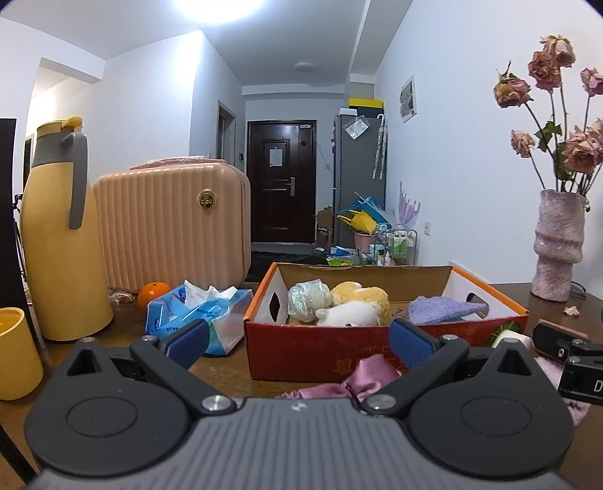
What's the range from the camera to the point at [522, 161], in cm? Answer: 76.1 cm
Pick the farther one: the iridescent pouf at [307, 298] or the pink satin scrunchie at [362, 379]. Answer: the iridescent pouf
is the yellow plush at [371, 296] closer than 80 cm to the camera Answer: yes
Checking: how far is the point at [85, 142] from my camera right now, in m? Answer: 0.256 m
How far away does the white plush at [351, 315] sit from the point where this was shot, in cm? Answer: 33.7 cm
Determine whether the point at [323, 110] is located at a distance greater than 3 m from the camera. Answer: yes
